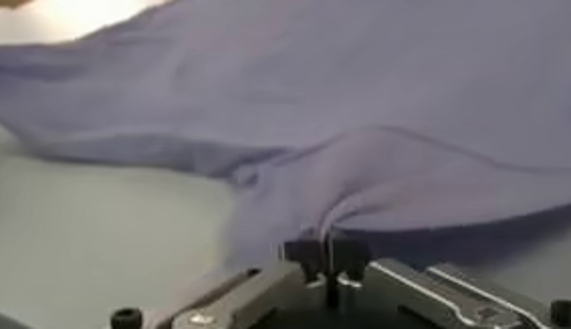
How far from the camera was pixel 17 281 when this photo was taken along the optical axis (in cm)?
38.9

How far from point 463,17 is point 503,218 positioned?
9.95 inches

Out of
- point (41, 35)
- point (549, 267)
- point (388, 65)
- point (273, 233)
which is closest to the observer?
point (549, 267)

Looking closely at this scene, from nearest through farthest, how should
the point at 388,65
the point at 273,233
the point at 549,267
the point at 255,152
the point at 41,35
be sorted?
the point at 549,267, the point at 273,233, the point at 255,152, the point at 388,65, the point at 41,35

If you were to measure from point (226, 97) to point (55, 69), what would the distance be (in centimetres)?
18.0

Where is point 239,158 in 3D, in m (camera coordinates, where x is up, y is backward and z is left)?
(0.005, -0.426, 0.029)

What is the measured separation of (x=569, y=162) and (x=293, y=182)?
5.95 inches

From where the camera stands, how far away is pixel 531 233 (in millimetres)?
326

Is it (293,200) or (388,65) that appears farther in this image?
(388,65)

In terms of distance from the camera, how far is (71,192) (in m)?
0.456

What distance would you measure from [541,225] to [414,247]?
0.066 m

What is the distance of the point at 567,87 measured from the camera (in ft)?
1.328

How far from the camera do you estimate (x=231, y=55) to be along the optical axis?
0.575 metres

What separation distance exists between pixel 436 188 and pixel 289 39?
0.267m

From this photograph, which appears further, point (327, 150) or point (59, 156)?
point (59, 156)

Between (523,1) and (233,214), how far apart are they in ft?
1.007

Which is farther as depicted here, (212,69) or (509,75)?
(212,69)

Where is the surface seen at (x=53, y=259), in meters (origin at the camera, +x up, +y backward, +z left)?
(-0.055, -0.400, 0.136)

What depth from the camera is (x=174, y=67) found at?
0.584 m

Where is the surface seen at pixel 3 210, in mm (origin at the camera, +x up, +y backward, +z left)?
(-31, -460, 191)

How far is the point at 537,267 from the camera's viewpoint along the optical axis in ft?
1.008

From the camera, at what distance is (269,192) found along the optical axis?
38.8cm

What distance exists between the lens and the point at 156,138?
463 mm
